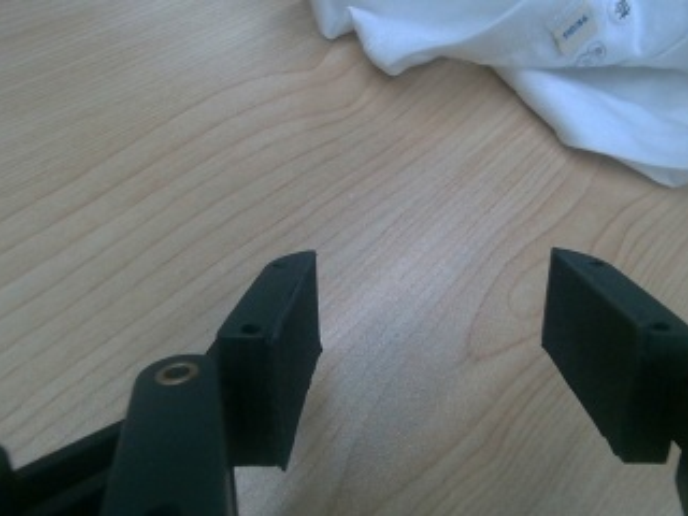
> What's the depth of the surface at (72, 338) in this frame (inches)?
The depth is 5.2 inches.
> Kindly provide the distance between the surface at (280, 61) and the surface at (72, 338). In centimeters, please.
Estimated: 12.4 centimeters.
